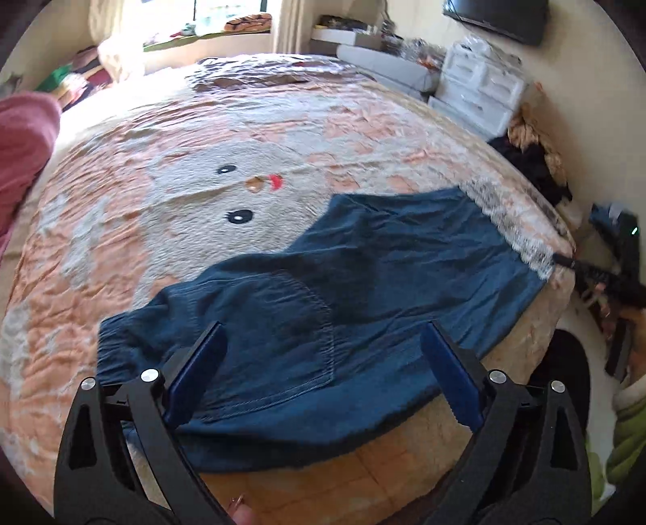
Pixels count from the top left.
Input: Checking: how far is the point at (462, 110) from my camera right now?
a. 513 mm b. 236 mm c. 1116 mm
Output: c
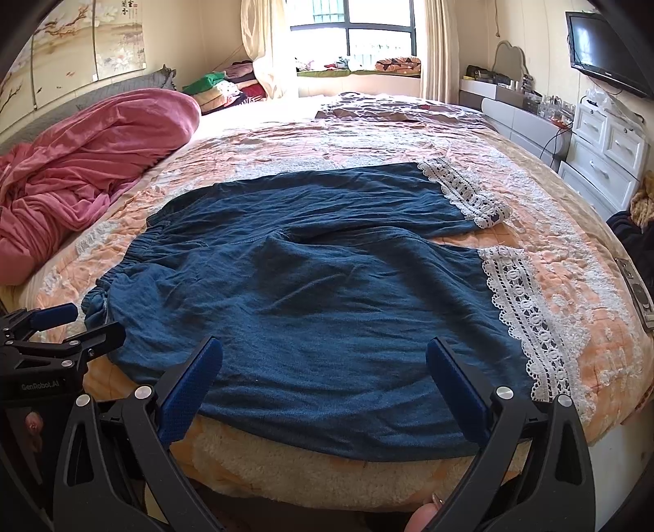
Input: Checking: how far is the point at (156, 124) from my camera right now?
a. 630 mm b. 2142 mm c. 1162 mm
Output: a
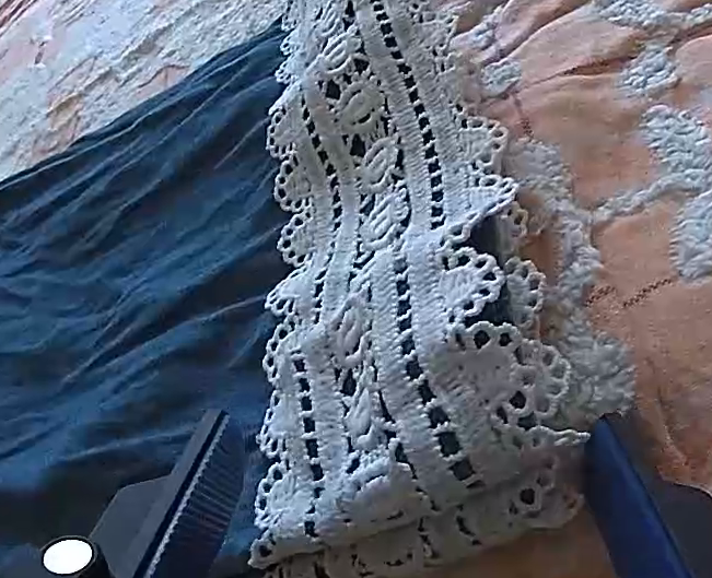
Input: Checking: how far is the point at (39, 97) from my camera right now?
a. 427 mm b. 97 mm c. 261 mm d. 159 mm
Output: a
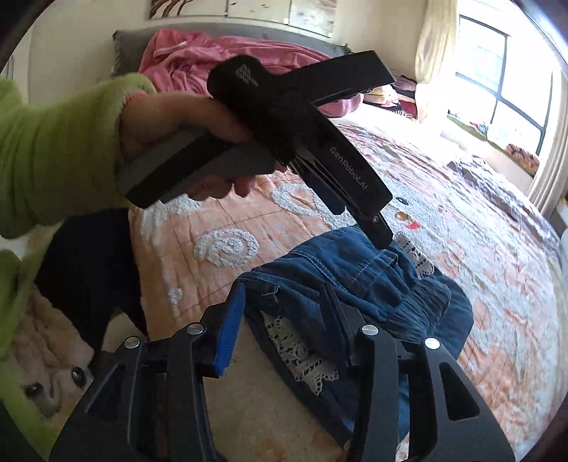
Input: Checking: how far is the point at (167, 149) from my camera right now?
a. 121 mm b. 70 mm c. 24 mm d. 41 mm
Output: a
